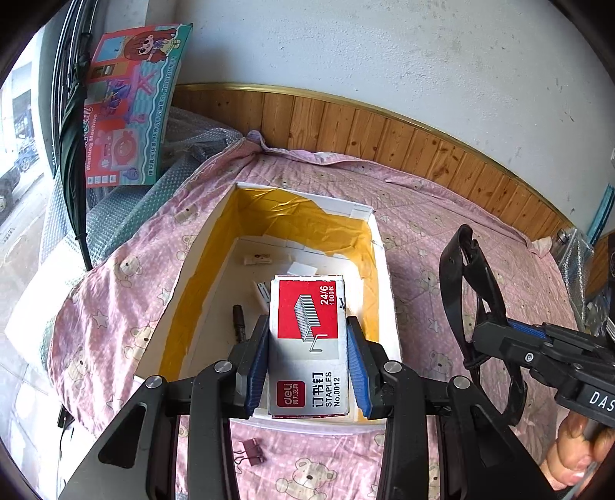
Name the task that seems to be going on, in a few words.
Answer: Moving a staples box into or out of an open box
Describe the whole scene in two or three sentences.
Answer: A black gripper with blue inner pads holds a small red and white box of deli staples above an open white box lined with yellow-brown tape, which has a few small items inside. The box sits on a pink cloth patterned with bears, with a black binder clip lying in front of it and a colorful illustrated box standing at the back left. Behind the cloth are wood paneling and a pale wall, and a hand is visible at the lower right by a device marked DUAL.
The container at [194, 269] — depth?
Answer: About 26.1 centimetres.
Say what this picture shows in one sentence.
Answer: A gripper holds a box of staples over an open white box on a pink bear-patterned cloth.
